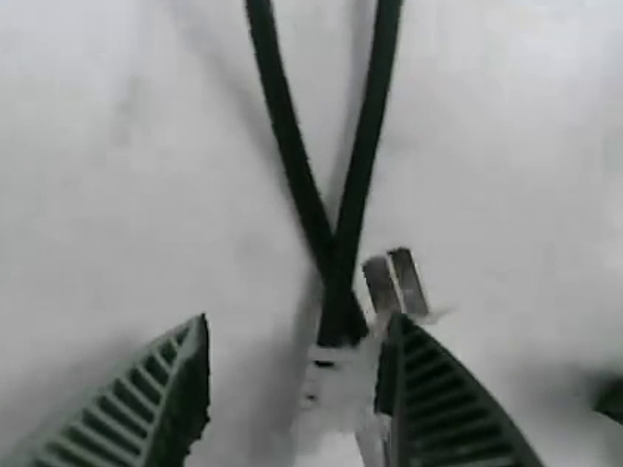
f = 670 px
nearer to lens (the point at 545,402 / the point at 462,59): point at 462,59
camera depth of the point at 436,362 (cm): 11.6
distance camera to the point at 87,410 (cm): 10.0
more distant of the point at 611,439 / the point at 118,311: point at 611,439
